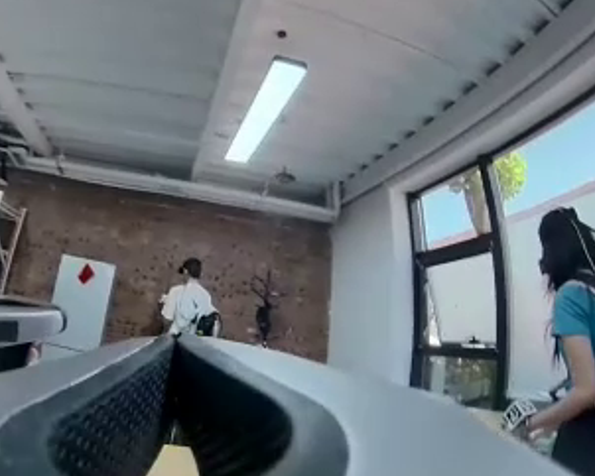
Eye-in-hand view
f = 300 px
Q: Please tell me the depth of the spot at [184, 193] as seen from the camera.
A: Looks like 3127 mm.
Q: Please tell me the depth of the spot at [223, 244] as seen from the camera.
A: Looks like 3474 mm.
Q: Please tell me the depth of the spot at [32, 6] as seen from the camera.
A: Looks like 994 mm.
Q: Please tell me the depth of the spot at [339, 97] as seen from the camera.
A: Looks like 2273 mm.
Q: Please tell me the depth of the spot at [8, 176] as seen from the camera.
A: Looks like 2366 mm.
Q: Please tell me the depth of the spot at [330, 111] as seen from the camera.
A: Looks like 2441 mm.
